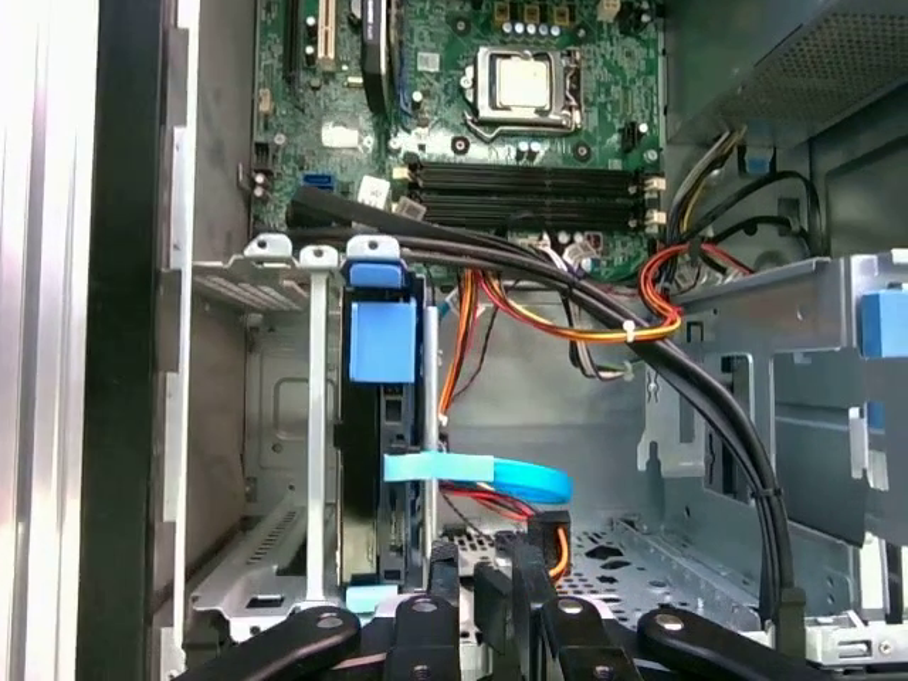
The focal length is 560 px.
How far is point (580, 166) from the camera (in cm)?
33.9
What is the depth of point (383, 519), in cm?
18.6
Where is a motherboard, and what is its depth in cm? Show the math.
Position in the image: (505, 119)
Edge pixels: (253, 141), (660, 141)
Size in pixels = 660 - 253 = 407 px
Real size: about 24.4 cm
Distance = focal length * real size / size in pixels = 560 * 24.4 / 407 = 33.6 cm
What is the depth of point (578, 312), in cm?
28.3
